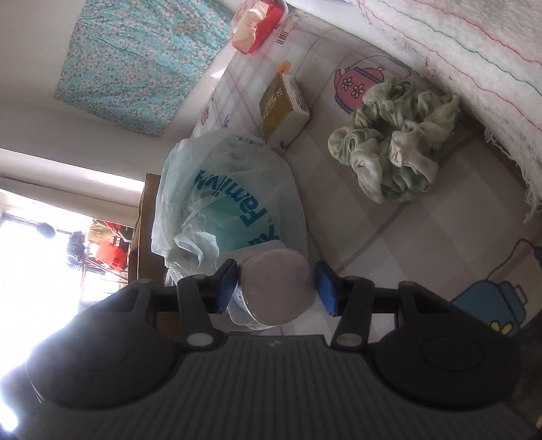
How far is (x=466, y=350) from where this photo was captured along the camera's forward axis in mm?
42

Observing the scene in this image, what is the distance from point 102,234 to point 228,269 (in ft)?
10.315

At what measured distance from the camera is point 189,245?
0.707 feet

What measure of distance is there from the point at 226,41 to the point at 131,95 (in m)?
0.858

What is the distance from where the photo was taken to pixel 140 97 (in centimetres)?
170.6

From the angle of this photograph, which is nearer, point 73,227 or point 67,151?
point 67,151

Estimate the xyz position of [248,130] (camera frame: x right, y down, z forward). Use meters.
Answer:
(-0.038, -0.113, 0.363)

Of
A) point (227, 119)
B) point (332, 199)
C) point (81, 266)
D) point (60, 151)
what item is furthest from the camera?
point (81, 266)

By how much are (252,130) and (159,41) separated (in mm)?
1743

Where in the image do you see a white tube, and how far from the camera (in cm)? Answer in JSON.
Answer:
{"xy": [274, 291], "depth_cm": 12.5}

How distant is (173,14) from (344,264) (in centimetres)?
195.2

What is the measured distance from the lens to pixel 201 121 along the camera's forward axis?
2.138 feet

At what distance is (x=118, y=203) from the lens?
174.1cm

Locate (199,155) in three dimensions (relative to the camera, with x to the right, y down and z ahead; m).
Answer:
(-0.082, -0.057, 0.269)

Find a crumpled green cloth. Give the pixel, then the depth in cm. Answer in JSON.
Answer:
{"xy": [396, 149], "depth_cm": 11.2}

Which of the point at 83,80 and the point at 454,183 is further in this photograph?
the point at 83,80

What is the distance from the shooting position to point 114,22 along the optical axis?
1186mm

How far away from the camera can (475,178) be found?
10.8 cm

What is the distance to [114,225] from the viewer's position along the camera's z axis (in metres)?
1.927
